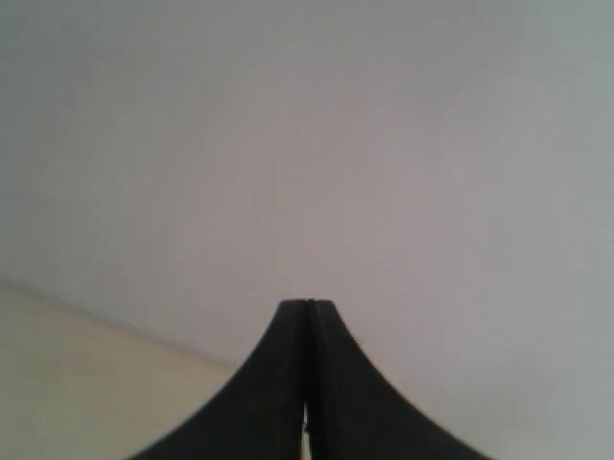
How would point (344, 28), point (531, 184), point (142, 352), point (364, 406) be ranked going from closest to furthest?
point (364, 406)
point (344, 28)
point (531, 184)
point (142, 352)

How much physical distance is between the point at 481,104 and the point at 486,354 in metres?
0.31

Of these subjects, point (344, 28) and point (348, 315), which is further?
point (348, 315)

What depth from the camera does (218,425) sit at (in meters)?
0.07

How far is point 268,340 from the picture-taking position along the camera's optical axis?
93mm

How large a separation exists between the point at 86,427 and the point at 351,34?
465mm

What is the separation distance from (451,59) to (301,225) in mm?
233

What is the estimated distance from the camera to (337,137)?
49.0cm

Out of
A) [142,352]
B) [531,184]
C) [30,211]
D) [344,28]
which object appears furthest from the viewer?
[142,352]

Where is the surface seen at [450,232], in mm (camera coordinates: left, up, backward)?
(-162, -26, -527)

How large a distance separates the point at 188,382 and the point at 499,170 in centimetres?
43.7

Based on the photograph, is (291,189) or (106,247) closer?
(291,189)

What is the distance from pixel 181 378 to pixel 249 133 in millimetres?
316

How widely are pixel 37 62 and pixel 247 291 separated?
33.5 centimetres

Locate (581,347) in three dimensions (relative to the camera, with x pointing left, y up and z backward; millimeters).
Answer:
(-333, -167, -574)

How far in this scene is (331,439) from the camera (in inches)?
2.49

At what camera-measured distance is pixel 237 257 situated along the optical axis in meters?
0.56

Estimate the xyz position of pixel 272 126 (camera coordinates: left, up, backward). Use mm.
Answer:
(33, 85, -490)

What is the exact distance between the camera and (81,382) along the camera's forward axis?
51.9 centimetres

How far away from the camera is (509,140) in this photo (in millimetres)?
479

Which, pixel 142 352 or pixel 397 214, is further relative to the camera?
pixel 142 352

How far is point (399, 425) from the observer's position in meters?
0.07

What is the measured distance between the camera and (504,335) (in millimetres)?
578
